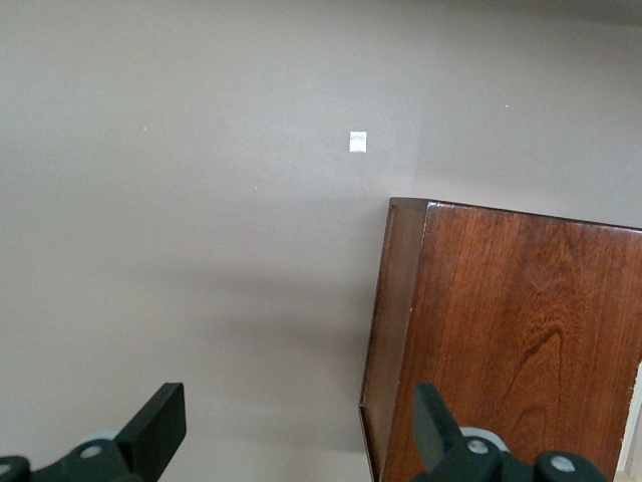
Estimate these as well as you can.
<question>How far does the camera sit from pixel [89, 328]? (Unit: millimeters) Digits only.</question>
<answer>607</answer>
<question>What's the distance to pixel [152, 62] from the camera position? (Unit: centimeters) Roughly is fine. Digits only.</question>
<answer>56</answer>
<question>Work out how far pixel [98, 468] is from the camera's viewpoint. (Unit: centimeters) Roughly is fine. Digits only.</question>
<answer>10</answer>
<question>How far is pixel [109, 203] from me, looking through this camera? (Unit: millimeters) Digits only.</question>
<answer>582</answer>
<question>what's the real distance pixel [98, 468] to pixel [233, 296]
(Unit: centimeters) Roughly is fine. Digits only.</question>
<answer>51</answer>
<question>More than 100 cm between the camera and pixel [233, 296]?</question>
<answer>no</answer>
